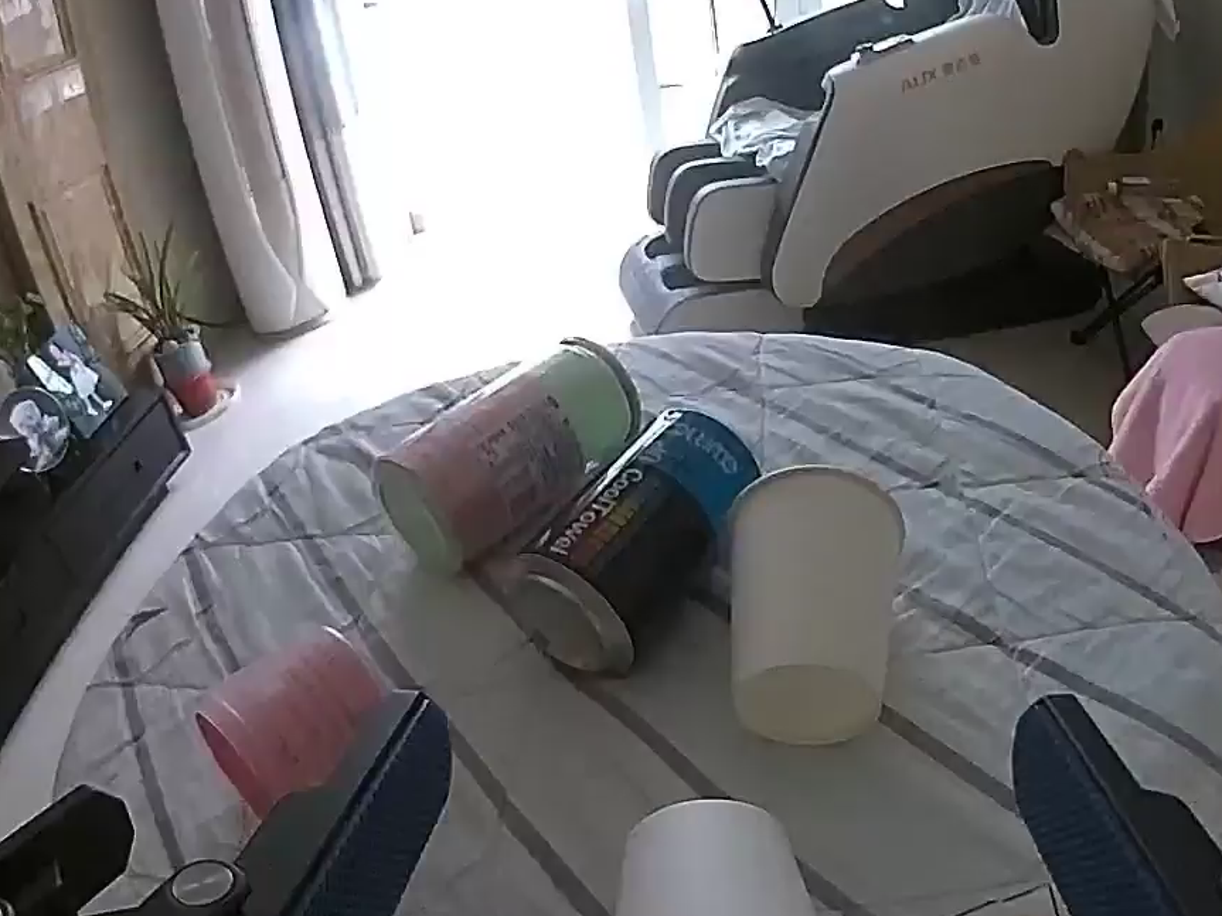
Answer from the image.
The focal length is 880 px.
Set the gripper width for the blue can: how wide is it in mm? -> 55 mm
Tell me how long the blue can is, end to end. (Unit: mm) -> 124 mm
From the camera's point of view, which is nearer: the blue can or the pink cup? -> The pink cup
